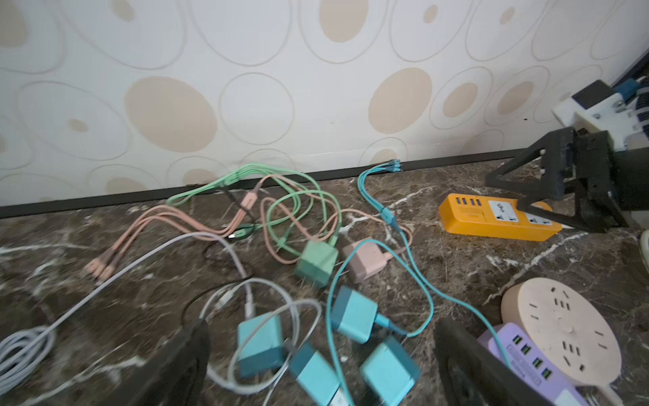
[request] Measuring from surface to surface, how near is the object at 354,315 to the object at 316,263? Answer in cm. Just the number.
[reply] 1.7
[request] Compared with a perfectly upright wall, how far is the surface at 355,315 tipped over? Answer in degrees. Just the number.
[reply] 86
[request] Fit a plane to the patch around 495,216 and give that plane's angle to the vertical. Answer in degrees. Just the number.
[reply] 88
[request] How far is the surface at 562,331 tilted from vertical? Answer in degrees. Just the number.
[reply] 89
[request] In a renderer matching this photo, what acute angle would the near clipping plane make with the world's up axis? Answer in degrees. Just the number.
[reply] 53
